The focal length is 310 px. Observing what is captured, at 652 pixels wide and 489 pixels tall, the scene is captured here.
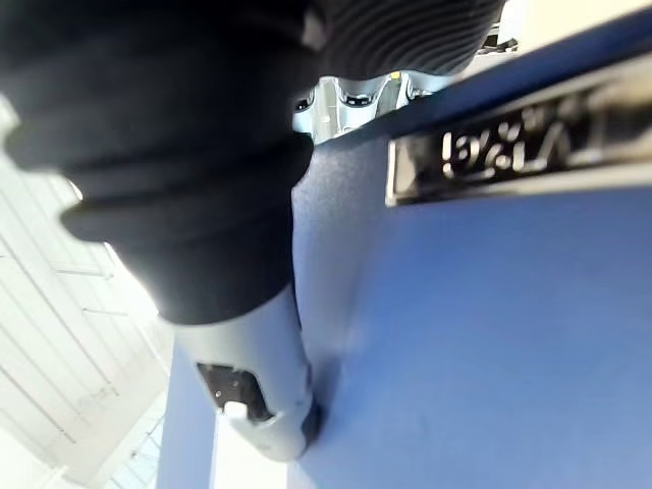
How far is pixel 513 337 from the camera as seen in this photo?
0.244 feet

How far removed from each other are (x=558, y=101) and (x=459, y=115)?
0.89 inches

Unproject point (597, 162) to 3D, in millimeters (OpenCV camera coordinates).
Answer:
(59, -20, 64)

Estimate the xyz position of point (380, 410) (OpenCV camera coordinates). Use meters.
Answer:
(0.021, 0.051, 0.102)

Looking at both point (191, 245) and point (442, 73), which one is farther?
point (442, 73)

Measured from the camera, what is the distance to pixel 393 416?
98mm

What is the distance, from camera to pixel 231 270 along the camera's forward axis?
7.4cm

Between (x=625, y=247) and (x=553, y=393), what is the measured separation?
0.03 metres

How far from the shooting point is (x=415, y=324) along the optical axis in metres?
0.10

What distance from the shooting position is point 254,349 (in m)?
0.09

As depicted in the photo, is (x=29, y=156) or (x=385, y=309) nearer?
(x=29, y=156)

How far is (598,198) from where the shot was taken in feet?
0.21

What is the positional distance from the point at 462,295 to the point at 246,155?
0.07m

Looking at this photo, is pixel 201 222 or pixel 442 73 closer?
pixel 201 222

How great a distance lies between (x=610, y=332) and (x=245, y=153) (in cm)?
8.4

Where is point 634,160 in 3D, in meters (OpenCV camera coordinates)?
(0.063, -0.019, 0.060)

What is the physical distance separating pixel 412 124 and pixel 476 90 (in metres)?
0.02

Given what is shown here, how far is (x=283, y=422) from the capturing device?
104 mm

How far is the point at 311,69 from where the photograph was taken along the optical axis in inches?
2.62

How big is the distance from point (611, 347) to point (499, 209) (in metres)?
0.04

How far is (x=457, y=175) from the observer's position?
0.09 meters
